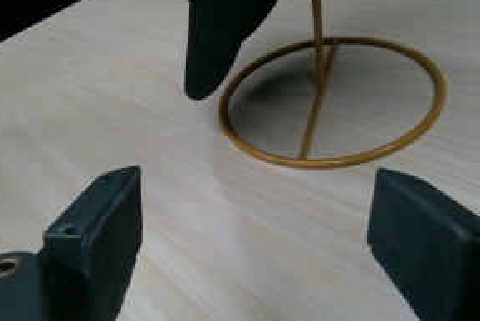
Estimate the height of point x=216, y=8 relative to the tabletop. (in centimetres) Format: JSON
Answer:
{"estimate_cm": 10.3}
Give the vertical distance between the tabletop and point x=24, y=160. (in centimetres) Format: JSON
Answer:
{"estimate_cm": 0.0}
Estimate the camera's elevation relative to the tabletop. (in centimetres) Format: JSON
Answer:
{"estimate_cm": 16.6}
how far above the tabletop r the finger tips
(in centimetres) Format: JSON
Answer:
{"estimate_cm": 8.4}
